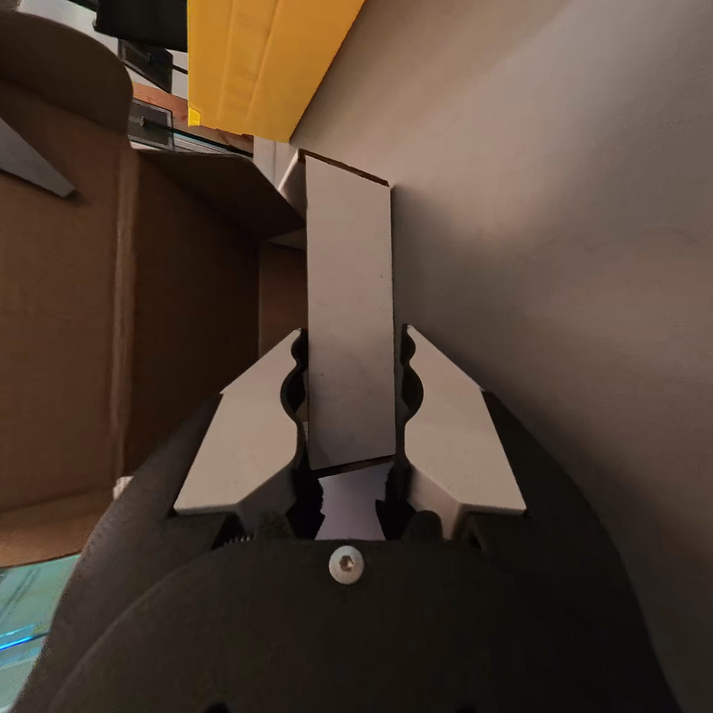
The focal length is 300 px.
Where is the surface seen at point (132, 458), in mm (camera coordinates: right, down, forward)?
(-101, 46, 135)

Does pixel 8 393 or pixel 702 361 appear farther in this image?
pixel 8 393

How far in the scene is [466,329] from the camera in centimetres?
12.3

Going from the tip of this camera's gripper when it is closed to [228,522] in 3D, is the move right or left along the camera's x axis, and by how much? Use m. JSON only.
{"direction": "left", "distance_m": 0.026}

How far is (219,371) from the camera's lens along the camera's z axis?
0.617 feet

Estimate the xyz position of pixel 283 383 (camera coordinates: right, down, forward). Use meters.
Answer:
(-0.024, 0.009, 0.097)

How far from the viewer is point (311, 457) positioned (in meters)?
0.14

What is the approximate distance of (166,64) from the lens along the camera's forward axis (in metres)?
2.11

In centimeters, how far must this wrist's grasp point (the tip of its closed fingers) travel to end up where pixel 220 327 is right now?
9.1

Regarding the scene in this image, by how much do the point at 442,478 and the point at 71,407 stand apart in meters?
0.15

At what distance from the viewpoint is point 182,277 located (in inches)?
6.23

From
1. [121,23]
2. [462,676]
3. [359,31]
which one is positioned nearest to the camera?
[462,676]

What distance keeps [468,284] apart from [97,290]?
0.15m

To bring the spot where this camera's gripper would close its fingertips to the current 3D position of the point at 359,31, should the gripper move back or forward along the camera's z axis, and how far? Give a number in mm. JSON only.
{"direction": "forward", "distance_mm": 52}

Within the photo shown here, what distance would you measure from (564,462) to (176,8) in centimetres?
103.3

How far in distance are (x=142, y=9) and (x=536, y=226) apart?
0.99 meters

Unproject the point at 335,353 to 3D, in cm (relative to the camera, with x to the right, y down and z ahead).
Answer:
(-1.0, -0.2, 14.2)

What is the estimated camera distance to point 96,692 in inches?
1.51

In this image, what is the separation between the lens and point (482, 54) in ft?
0.39

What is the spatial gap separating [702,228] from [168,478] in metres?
0.13

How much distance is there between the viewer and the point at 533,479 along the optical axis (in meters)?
0.07

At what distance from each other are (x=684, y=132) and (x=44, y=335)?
206mm

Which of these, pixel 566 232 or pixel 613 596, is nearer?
pixel 613 596

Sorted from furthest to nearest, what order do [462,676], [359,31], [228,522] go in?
[359,31] > [228,522] > [462,676]

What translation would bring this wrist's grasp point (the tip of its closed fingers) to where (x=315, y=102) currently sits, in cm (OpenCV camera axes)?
(-3.7, -22.0, 12.3)

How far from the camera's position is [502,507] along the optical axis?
6.2cm
